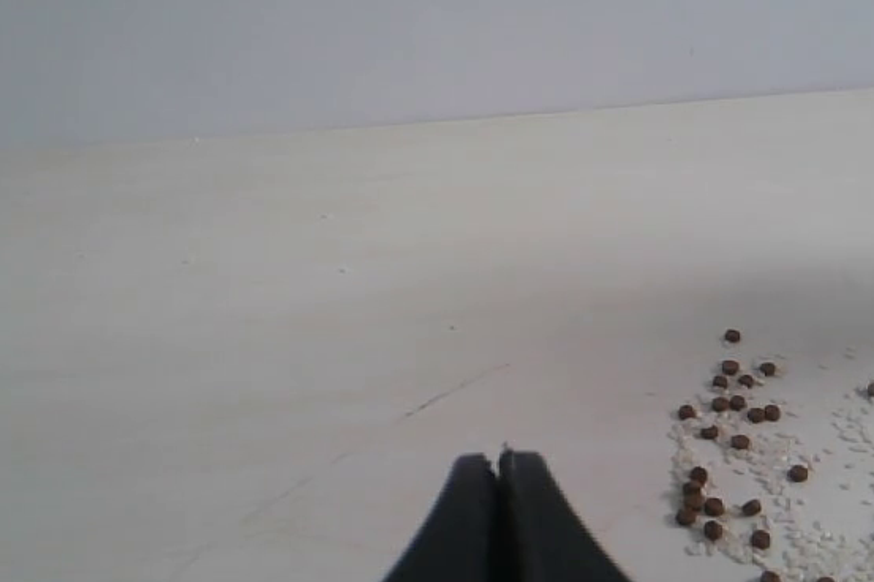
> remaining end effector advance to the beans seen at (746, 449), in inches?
About 8.1 in.
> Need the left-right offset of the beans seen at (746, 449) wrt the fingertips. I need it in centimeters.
Right by 11.4 cm.
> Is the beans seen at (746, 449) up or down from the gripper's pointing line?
Down.
